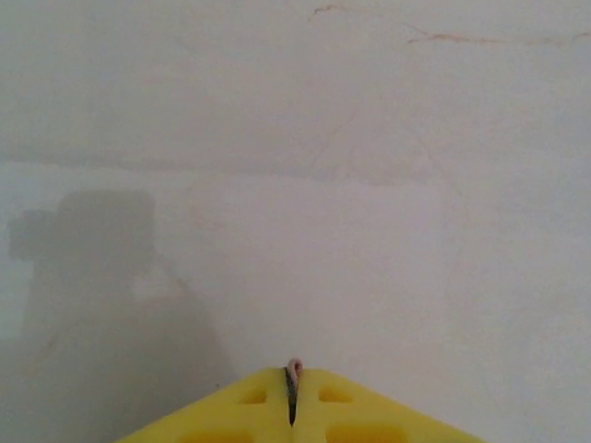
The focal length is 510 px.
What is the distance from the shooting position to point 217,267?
0.434ft

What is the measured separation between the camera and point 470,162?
164mm

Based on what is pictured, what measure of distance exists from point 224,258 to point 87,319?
0.118 feet

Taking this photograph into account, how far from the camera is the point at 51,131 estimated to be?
117 millimetres

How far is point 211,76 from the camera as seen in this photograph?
132 millimetres

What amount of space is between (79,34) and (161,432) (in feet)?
0.31

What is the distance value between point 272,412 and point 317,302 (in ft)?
0.22

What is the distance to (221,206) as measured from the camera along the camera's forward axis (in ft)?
0.43

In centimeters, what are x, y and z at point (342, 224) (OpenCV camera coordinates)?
(1.3, 0.1, 14.6)

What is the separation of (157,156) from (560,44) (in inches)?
5.79

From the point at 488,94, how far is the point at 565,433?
0.391 ft

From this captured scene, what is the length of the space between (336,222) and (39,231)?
3.02 inches

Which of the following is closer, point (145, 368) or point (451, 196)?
point (145, 368)

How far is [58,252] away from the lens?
0.387ft

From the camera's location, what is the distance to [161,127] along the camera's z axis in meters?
0.13

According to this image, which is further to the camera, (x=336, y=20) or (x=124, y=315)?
(x=336, y=20)

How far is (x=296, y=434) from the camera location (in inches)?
2.70

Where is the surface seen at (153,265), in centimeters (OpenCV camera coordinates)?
(-3.5, 1.1, 12.6)

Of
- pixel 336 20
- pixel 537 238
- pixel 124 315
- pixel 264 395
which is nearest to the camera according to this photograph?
pixel 264 395

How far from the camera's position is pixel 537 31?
17.6 centimetres

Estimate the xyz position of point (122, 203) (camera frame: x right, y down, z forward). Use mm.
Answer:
(-42, -4, 123)

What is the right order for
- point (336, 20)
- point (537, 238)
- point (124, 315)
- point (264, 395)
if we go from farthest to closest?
point (537, 238)
point (336, 20)
point (124, 315)
point (264, 395)

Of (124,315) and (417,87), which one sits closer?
(124,315)
